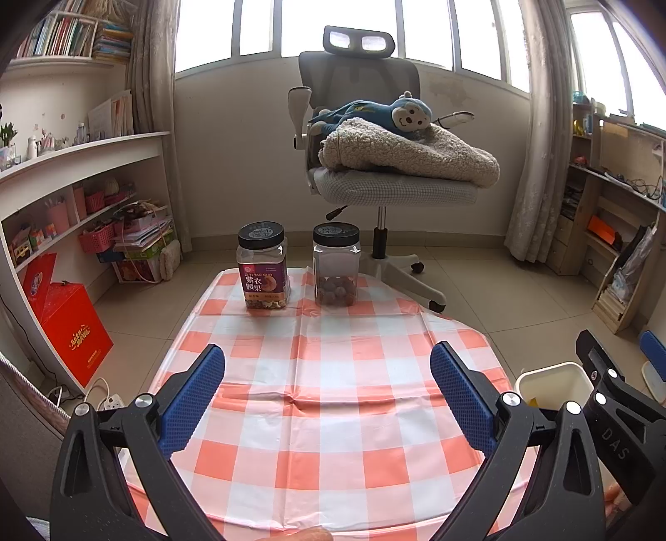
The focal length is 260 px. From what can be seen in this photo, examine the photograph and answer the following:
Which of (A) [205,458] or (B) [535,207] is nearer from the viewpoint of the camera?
(A) [205,458]

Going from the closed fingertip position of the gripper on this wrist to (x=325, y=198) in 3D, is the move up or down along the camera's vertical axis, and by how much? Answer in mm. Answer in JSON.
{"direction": "up", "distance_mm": 225}

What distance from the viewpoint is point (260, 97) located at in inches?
40.44

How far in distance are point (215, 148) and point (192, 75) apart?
18.87 inches

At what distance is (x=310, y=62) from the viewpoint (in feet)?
2.433

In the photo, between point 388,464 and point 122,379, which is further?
point 122,379

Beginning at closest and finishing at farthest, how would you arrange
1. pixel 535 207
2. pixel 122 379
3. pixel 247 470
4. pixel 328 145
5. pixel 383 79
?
pixel 247 470 < pixel 328 145 < pixel 122 379 < pixel 383 79 < pixel 535 207

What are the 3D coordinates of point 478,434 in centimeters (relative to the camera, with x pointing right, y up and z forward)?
(5.0, -5.3, 6.2)

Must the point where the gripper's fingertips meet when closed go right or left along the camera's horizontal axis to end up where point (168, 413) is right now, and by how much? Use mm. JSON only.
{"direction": "left", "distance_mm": 51}

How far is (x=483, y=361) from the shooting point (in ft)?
1.280

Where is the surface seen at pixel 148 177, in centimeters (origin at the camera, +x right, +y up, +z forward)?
(-97.9, 53.4, 107.5)

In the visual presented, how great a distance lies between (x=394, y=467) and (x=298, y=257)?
1.160 meters

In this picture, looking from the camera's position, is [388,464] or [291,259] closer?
[388,464]

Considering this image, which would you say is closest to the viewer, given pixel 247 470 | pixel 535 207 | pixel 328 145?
pixel 247 470

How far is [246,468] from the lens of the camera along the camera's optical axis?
24.7 cm

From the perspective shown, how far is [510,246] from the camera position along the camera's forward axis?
1275mm

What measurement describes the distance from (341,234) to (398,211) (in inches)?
38.94

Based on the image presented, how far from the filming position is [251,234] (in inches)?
18.74

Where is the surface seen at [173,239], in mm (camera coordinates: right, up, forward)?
(-833, 198, 1198)

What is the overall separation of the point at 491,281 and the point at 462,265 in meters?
0.198

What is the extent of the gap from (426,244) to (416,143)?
977 millimetres

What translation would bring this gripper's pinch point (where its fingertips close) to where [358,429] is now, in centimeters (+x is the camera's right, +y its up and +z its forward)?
(4.2, -17.7, 17.5)

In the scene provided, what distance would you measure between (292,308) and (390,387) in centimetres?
26.5

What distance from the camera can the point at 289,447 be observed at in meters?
0.282

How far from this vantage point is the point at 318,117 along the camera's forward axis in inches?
28.74

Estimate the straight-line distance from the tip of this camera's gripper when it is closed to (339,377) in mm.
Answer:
287

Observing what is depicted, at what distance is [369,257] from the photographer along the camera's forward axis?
3.153 ft
